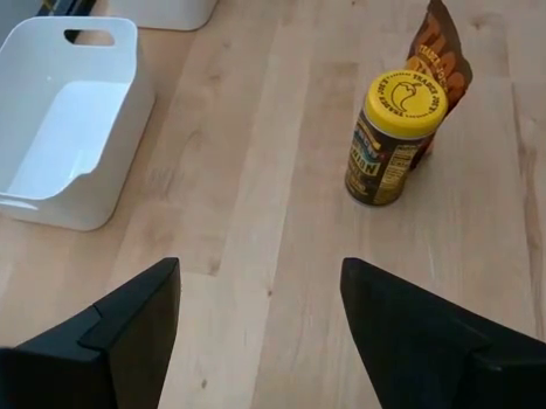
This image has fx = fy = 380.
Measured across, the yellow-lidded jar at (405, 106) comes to 43mm.
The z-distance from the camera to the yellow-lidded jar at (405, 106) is 233mm.
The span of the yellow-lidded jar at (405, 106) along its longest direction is 109mm.
